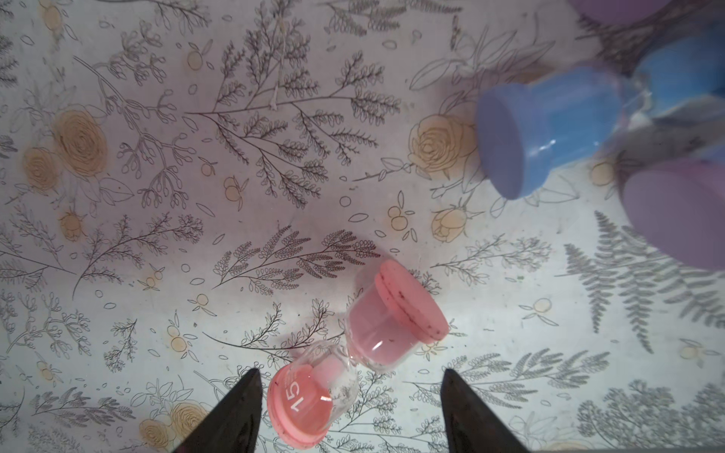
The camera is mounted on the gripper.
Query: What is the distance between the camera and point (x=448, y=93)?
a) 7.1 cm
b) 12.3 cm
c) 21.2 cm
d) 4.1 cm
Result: b
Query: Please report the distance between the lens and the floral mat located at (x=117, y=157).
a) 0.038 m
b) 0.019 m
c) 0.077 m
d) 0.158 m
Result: d
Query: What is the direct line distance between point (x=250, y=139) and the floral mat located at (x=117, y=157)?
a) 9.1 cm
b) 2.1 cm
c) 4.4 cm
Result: a
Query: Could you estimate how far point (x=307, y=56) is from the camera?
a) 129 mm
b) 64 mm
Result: a
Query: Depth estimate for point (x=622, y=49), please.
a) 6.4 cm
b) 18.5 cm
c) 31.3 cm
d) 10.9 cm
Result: d
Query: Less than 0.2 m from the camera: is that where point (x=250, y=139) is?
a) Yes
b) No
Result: a
